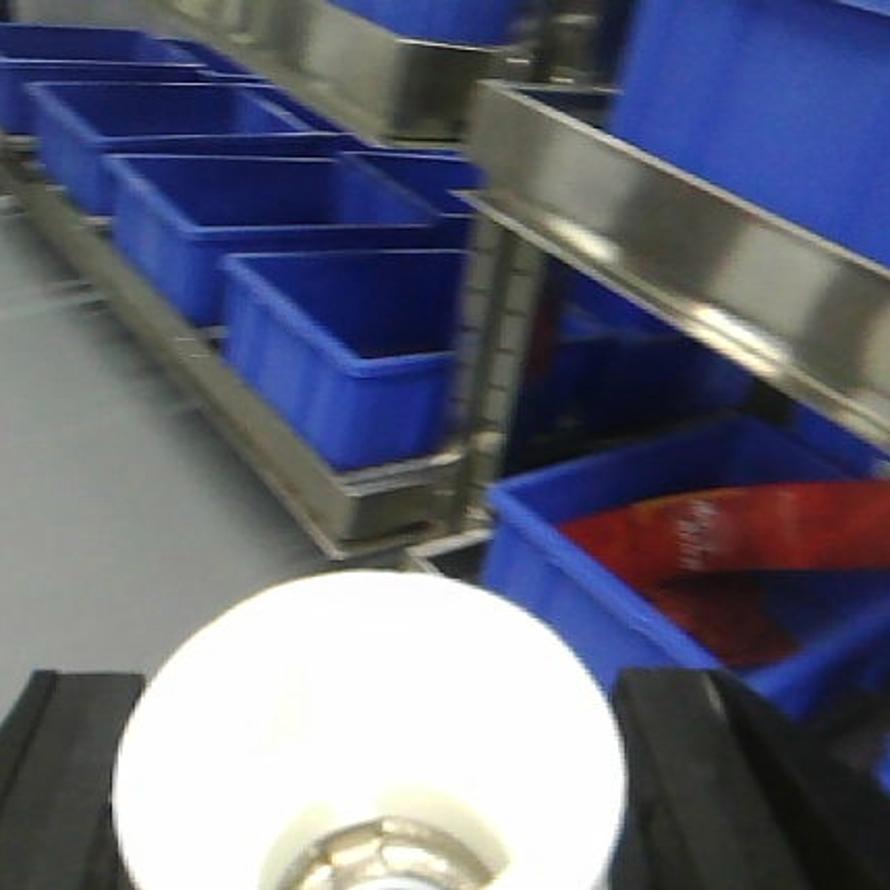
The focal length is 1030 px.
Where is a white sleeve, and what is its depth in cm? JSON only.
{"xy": [368, 735], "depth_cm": 10.8}
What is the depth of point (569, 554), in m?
1.053
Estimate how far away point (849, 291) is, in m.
0.698
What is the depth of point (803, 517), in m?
1.098
